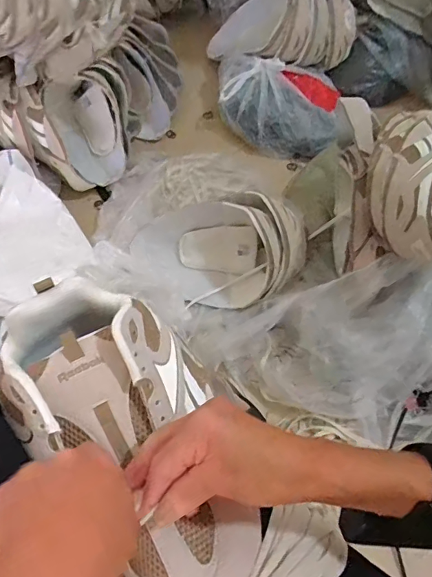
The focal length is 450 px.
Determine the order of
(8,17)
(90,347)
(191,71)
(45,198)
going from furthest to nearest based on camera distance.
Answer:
(191,71) → (45,198) → (8,17) → (90,347)

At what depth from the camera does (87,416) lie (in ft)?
1.03

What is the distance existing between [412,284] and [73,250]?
553 mm

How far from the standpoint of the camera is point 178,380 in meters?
0.35

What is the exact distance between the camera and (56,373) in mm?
326

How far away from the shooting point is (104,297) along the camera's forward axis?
373 millimetres

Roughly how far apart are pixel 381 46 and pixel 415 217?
57.3cm

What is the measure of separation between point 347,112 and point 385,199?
0.14m

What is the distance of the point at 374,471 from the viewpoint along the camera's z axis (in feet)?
0.88

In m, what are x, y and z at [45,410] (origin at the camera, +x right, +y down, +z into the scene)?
(-0.114, 0.081, 0.299)

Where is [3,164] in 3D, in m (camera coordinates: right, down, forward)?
(-0.375, -0.220, 0.788)

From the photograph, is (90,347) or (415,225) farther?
(415,225)

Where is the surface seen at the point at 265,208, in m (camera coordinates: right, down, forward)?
(0.078, -0.124, 0.693)

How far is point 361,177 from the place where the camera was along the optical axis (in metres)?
0.64

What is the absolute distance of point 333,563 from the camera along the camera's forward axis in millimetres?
311

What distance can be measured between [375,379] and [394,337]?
7.1 centimetres

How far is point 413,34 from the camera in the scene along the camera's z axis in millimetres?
928

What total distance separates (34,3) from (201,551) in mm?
707

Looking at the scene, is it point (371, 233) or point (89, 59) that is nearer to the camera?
point (371, 233)

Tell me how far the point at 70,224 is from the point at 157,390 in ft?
1.77

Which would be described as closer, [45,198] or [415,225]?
[415,225]

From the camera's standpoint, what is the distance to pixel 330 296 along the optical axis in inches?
26.87

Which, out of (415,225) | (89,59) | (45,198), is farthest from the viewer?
(89,59)
